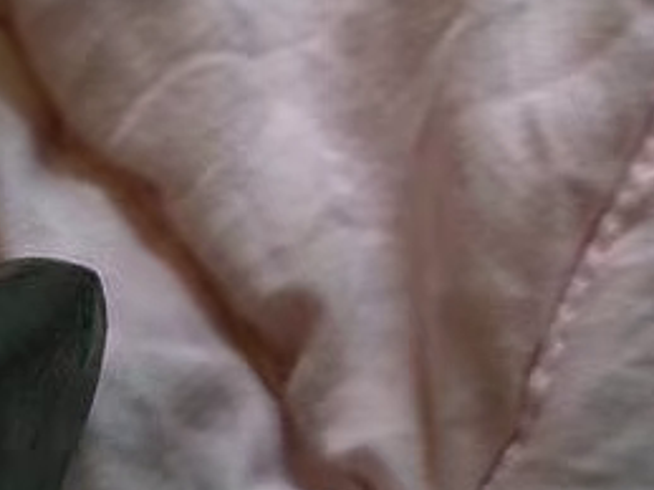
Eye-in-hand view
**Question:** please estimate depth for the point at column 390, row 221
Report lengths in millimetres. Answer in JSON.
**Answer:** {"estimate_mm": 108}

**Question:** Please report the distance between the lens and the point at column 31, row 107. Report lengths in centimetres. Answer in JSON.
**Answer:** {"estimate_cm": 11.5}

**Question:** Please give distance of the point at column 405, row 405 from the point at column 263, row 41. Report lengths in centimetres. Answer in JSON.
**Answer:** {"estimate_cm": 4.3}

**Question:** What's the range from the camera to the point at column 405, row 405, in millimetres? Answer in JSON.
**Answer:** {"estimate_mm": 105}

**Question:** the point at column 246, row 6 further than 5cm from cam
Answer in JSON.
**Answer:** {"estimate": true}

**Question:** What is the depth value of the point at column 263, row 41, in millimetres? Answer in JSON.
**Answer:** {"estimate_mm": 114}

